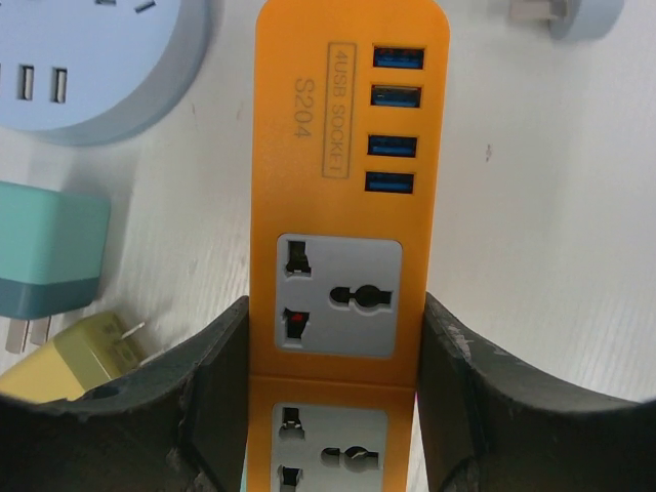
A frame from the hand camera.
Find the distance between the round pale-blue socket hub at (84, 62) and the camera. (Unit: cm)
15.8 centimetres.
Can you tell if the yellow plug at (74, 359) is more than 40 centimetres away from the camera? Yes or no?
No.
How much more distant from the viewpoint is the white table at (617, 205) than the point at (268, 426)? (Unit: cm)
5.3 centimetres.
I'd like to know the distance between the white table at (617, 205) and the round pale-blue socket hub at (84, 62). (Unit: cm)
21.4 centimetres.
Please give distance of the teal plug at (33, 256) from the point at (165, 237). (Unit: cm)
4.9 centimetres.
depth from camera for the power strip at (351, 113)
(Unit: cm)
11.0 centimetres.
distance from camera to the point at (165, 237)? (Unit: cm)
18.8 centimetres.
distance from camera to the teal plug at (33, 256)? (Unit: cm)
15.1 centimetres.
